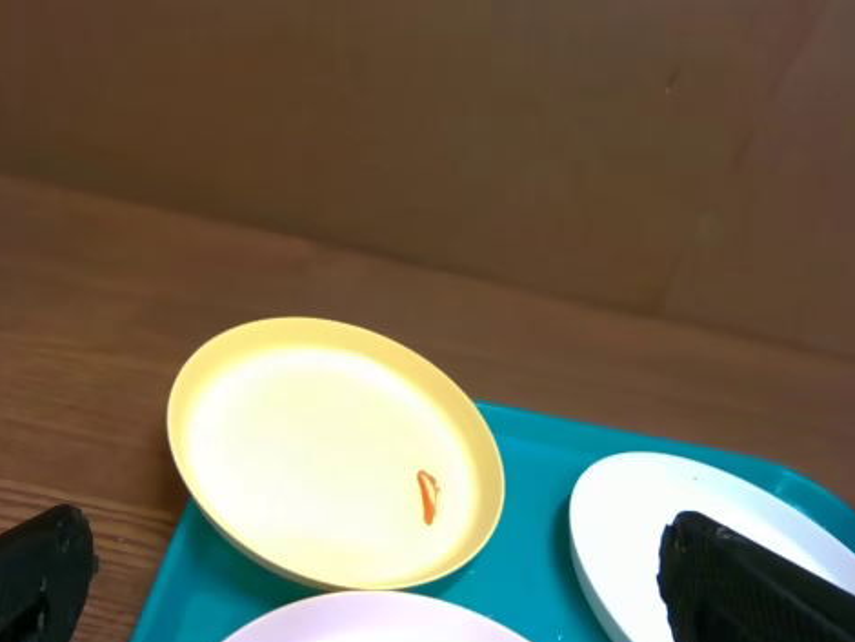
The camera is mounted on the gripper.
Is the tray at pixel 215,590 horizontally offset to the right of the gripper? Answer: no
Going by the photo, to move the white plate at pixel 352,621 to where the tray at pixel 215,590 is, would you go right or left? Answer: left
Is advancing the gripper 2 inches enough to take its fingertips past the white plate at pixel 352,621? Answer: no
